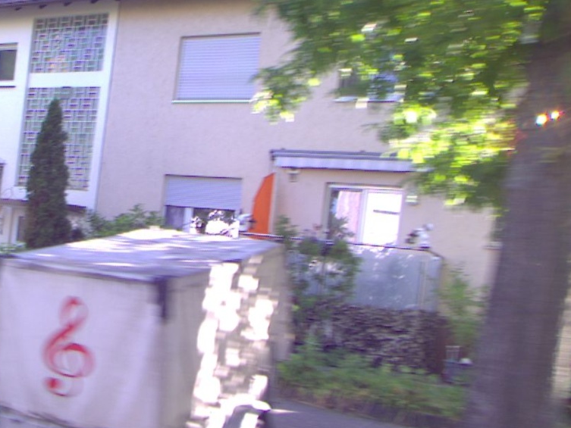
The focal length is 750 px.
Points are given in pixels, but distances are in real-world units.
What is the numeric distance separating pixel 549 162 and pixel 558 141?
0.14 meters

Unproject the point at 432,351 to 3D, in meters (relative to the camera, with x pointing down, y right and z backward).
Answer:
(2.18, 2.34, -12.69)

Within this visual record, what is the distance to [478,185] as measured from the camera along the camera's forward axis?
20.5ft

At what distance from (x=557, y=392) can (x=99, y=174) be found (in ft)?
41.5

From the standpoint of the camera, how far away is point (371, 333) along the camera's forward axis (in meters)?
11.9

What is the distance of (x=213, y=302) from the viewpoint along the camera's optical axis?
14.5 ft

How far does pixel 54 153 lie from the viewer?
13.9 metres

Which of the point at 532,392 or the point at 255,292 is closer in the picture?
the point at 532,392

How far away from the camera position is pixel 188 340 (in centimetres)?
413

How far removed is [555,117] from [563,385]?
1529mm

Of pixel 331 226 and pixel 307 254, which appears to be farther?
pixel 331 226

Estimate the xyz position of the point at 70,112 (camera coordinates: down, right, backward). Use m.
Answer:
(-2.22, -4.81, -16.45)

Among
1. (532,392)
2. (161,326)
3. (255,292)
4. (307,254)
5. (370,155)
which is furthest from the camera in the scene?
(370,155)

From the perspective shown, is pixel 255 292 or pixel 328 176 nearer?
pixel 255 292

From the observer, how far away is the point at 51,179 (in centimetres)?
1388

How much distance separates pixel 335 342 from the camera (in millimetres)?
11525

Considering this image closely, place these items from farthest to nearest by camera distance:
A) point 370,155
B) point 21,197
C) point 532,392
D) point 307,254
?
point 21,197 → point 370,155 → point 307,254 → point 532,392

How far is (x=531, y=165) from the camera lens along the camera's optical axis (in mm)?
4883

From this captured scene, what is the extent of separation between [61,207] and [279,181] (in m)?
4.17

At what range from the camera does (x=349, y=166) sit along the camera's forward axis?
13840mm

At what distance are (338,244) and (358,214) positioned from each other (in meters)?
2.02

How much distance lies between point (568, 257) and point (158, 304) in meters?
2.45

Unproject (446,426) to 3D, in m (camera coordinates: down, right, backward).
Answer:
(2.13, 1.63, -8.02)
